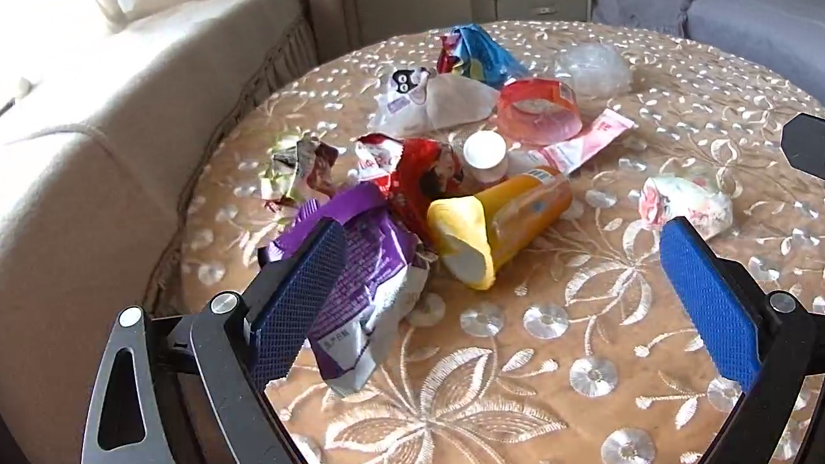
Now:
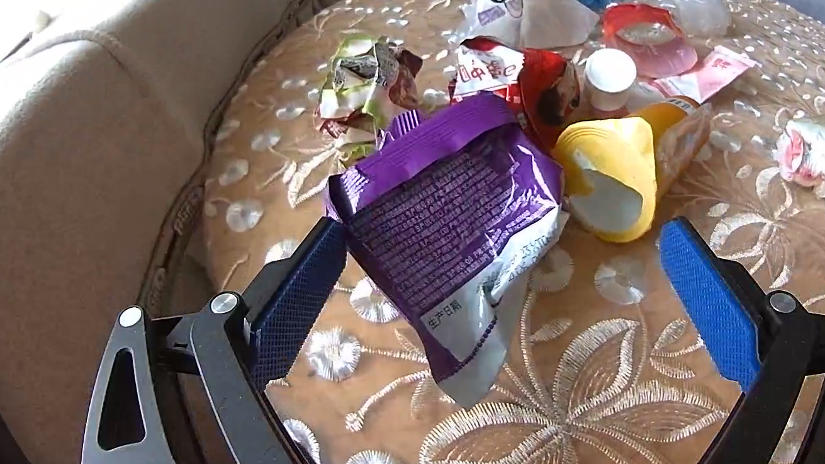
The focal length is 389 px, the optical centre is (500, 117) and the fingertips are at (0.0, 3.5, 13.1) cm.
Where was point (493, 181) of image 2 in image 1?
[367, 248]
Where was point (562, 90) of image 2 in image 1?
[440, 171]
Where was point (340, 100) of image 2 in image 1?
[273, 186]
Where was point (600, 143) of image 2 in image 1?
[450, 216]
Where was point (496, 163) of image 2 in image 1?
[369, 235]
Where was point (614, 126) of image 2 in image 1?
[455, 204]
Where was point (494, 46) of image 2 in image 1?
[384, 140]
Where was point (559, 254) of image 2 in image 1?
[433, 298]
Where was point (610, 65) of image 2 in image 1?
[482, 147]
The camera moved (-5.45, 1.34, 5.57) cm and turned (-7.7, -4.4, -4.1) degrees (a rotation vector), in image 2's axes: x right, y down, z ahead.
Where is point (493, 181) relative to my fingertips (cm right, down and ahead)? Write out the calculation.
Same point in image 1: (367, 248)
Lens distortion: too large to triangulate
Depth: about 13.7 cm
Right of the camera = (x - centre x) * depth / focal length = (493 - 500) * 13.7 / 389 = -0.2 cm
Down from the camera = (y - centre y) * depth / focal length = (181 - 117) * 13.7 / 389 = 2.3 cm
From the fingertips = (right, down, depth) - fingertips = (-0.2, 2.3, 13.7) - (0.0, 3.5, 13.1) = (-0.2, -1.2, 0.6) cm
Would closing now pinch that exact spot? maybe
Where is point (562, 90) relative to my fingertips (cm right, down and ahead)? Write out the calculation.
Same point in image 1: (440, 171)
Lens distortion: small
Without the rotation = (440, 171) rotated by (7.7, 4.4, 4.1) degrees = (469, 115)
Shift in x = 469 - 562 = -93 px
Pixels from centre = 469 - 500 = -31 px
Depth = (focal length * move right - pixels from centre * move ahead) / shift = (389 * (-5.45) - (-31) * 5.57) / (-93) = (-2120.05 - (-172.67)) / (-93) = -1947.38 / (-93) = 20.9 cm
Right of the camera = (x - centre x) * depth / focal length = (562 - 500) * 20.9 / 389 = 3.3 cm
Down from the camera = (y - centre y) * depth / focal length = (90 - 117) * 20.9 / 389 = -1.5 cm
From the fingertips = (right, down, depth) - fingertips = (3.3, -1.5, 20.9) - (0.0, 3.5, 13.1) = (3.3, -5.0, 7.8) cm
Would closing now pinch that exact spot? no
